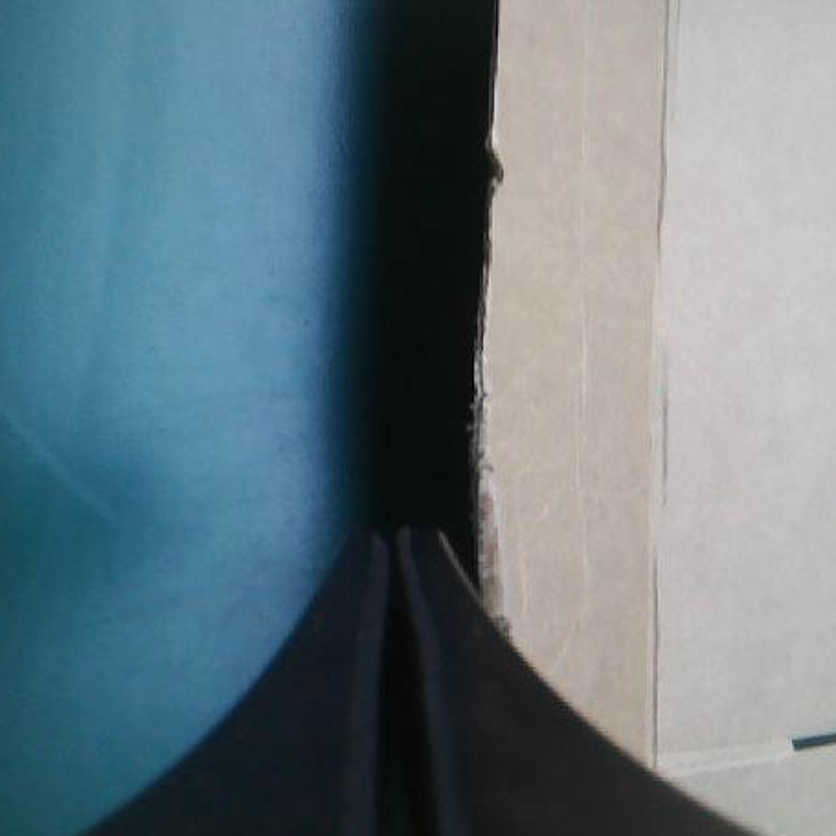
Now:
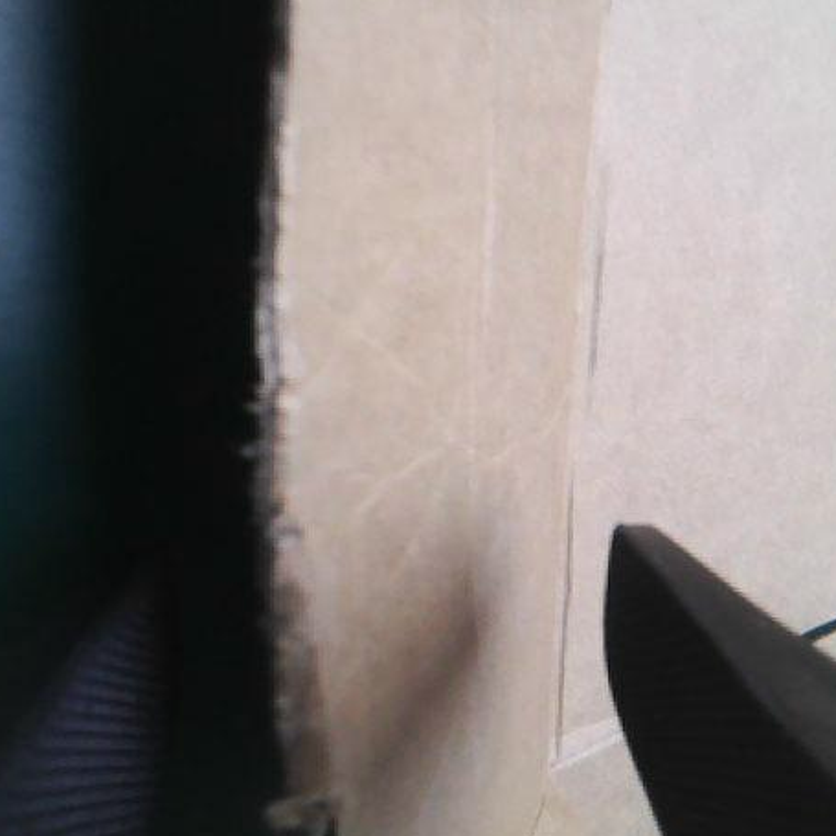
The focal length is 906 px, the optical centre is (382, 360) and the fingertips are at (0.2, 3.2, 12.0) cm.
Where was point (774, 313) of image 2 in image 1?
[804, 460]
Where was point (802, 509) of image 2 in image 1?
out of view
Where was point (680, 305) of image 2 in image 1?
[727, 445]
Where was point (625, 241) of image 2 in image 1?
[681, 396]
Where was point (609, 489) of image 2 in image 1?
[683, 567]
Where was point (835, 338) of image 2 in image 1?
out of view
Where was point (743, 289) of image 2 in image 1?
[776, 440]
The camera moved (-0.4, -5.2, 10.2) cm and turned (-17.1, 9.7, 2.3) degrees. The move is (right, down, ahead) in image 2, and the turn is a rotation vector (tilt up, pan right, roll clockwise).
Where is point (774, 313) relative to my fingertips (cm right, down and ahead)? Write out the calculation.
Match in image 1: (804, 460)
Lens distortion: small
Without the rotation = (804, 460) rotated by (17.1, -9.7, -2.3) degrees = (631, 175)
Parallax in x = 631 − 774 = -143 px
Pixels from centre = 631 − 382 = 249 px
Depth = (focal length × move right − pixels from centre × move ahead) / parallax = (906 × (-0.4) − 249 × 10.2) / (-143) = (-362.4 − 2539.8) / (-143) = -2902.2 / (-143) = 20.3 cm
Right of the camera = (x − centre x) × depth / focal length = (774 − 382) × 20.3 / 906 = 8.8 cm
Down from the camera = (y − centre y) × depth / focal length = (313 − 360) × 20.3 / 906 = -1.1 cm
Offset = (right, down, depth) − fingertips = (8.8, -1.1, 20.3) − (0.2, 3.2, 12.0) = (8.6, -4.3, 8.3) cm
Between the fingers? no
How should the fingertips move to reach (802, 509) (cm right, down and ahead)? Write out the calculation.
Match in image 1: out of view, so can't triangulate
Depth by eye ≈ 22.2 cm
Right of the camera = (x − centre x) × depth / focal length = (802 − 382) × 22.2 / 906 = 10.3 cm
Down from the camera = (y − centre y) × depth / focal length = (509 − 360) × 22.2 / 906 = 3.7 cm
Offset = (right, down, depth) − fingertips = (10.3, 3.7, 22.2) − (0.2, 3.2, 12.0) = (10.1, 0.5, 10.2) cm
Between the fingers? no
